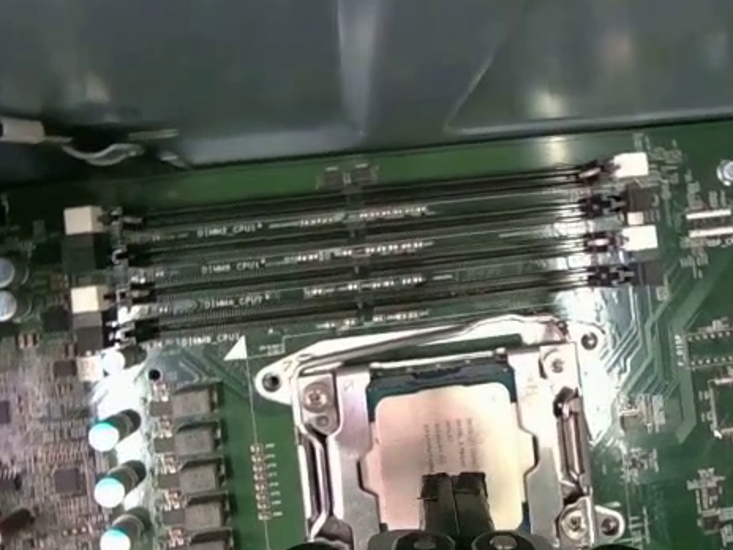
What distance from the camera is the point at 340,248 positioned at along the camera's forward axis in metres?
0.18

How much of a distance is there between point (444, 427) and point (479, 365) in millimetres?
20

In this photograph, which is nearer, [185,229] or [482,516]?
[482,516]

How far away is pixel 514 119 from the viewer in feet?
0.56

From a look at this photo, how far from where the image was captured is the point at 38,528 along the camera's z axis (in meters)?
0.18

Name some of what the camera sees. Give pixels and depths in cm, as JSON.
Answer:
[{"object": "flat square cpu", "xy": [457, 438], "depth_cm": 17.8}, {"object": "green motherboard", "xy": [700, 340], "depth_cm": 18.8}, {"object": "metal-framed socket", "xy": [324, 451], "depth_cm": 18.0}]

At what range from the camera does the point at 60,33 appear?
9.6 cm

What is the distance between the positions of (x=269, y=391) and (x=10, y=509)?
0.08m

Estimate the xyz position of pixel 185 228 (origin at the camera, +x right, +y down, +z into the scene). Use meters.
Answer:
(-0.051, -0.013, 0.182)

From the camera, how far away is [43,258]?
18.3cm

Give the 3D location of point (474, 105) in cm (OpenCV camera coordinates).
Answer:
(2.7, -4.2, 15.3)

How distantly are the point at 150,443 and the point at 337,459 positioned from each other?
0.05 m

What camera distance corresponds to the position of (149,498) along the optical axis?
184 mm

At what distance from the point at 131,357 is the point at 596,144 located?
149 millimetres

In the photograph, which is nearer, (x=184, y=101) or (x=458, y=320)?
(x=184, y=101)

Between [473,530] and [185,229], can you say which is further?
[185,229]

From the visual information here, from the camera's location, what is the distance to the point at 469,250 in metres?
0.18

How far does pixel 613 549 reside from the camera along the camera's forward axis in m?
0.11
